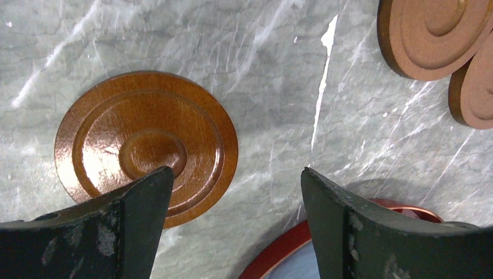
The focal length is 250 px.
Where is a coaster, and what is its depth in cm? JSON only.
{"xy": [146, 122], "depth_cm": 15.2}
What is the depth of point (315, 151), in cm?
21.1
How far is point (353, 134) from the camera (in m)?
0.216
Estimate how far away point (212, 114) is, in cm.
16.4
